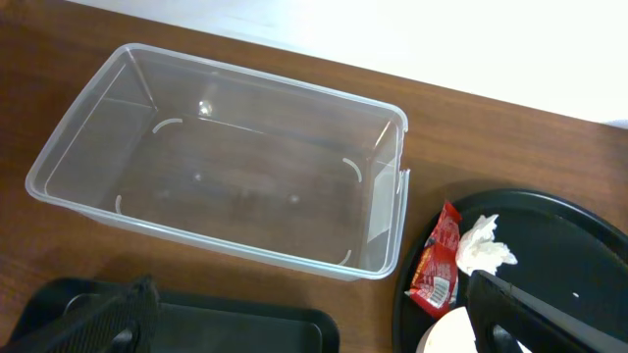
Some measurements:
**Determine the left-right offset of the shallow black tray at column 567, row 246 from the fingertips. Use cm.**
32.2 right

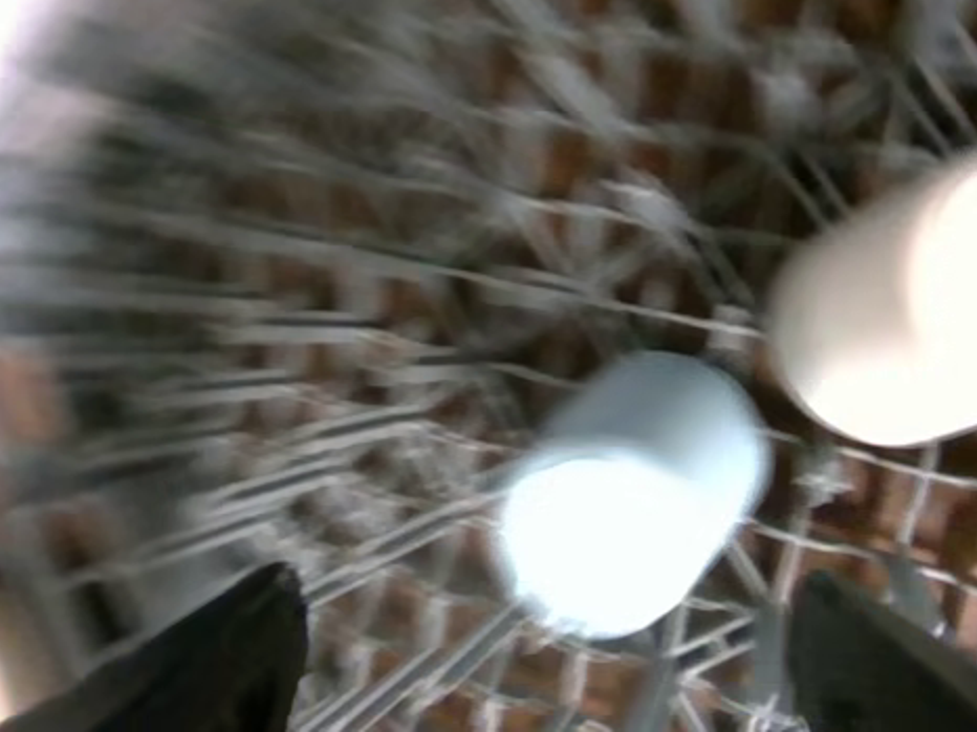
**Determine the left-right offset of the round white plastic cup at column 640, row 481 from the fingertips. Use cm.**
2.4 right

